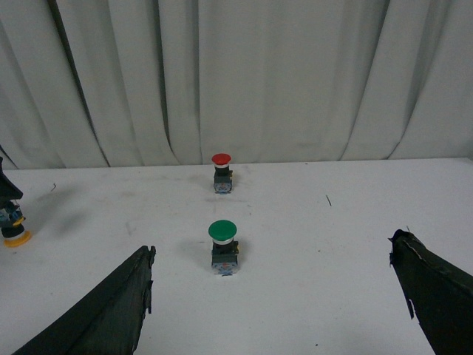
What distance separates the green button from the camera?
[A] 175.7 centimeters
[B] 39.2 centimeters
[C] 83.0 centimeters
[D] 18.5 centimeters
=> B
right shift needed to reach the green button?
[A] Yes
[B] No
=> B
